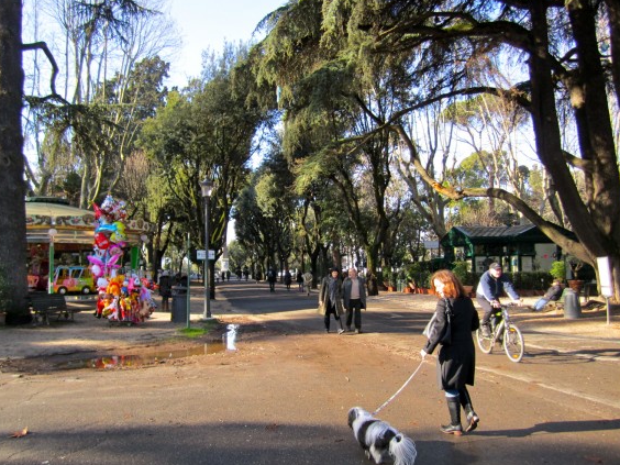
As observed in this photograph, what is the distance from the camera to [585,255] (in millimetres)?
15672

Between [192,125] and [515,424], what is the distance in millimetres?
24093

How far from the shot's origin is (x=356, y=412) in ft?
15.8

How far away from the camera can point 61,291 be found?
90.6ft

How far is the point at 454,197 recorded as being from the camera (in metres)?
16.7

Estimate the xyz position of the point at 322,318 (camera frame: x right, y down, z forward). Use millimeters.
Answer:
(431, 2922, 18139)

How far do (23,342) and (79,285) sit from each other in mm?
17171

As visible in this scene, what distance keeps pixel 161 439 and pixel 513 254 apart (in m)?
25.3

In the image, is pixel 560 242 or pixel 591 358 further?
pixel 560 242

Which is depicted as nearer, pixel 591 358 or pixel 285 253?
pixel 591 358

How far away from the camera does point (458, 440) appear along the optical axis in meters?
4.99

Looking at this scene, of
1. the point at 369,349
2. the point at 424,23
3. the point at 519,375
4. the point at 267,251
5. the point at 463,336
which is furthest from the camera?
the point at 267,251

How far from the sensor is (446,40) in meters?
16.3

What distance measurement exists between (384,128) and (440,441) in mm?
14269

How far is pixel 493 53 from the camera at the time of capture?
1810cm

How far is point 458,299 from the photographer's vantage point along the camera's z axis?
5080 millimetres

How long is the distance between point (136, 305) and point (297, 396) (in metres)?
10.5

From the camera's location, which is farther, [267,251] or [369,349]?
[267,251]

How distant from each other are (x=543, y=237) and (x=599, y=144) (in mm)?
12669

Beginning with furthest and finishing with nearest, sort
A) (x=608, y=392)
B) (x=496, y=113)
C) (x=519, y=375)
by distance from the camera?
(x=496, y=113) → (x=519, y=375) → (x=608, y=392)

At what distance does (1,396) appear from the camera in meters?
7.18

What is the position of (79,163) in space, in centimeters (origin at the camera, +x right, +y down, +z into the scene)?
(-1261, -379, 2913)

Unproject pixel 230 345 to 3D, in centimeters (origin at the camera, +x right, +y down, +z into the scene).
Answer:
(-183, 260, 1221)
